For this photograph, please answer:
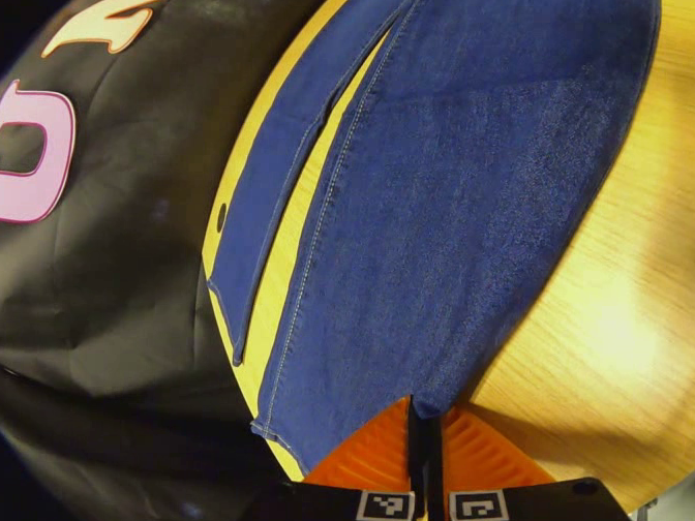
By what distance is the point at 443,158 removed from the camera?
150 millimetres

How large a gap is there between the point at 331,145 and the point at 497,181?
15.4 centimetres

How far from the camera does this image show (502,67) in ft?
0.402

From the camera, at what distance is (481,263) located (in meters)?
0.125

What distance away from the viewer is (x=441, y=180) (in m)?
0.150

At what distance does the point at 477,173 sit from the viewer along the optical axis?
0.132 meters

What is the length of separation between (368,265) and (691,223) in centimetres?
15.7

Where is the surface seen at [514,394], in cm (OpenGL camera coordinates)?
(6.2, -6.0, -10.6)

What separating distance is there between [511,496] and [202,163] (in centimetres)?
70.4

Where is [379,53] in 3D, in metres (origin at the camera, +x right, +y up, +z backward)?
(0.012, 0.183, -0.212)

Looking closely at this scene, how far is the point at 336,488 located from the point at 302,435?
0.195 meters

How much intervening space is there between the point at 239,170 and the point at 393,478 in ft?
1.744

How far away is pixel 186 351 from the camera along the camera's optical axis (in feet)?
2.434

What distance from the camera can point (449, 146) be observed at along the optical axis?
0.148 metres

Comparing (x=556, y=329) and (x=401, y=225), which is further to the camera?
(x=401, y=225)

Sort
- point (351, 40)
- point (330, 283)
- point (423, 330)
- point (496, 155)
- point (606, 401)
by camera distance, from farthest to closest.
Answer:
1. point (351, 40)
2. point (330, 283)
3. point (423, 330)
4. point (496, 155)
5. point (606, 401)

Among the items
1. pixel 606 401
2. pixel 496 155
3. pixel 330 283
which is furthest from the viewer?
pixel 330 283

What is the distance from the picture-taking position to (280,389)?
0.272 m

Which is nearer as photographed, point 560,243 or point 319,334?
point 560,243

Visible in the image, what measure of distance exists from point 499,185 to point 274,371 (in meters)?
0.254

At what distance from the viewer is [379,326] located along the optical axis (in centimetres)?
17.4

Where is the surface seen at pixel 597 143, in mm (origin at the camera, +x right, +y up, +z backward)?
(85, 50, -86)

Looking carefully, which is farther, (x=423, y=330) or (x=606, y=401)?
(x=423, y=330)
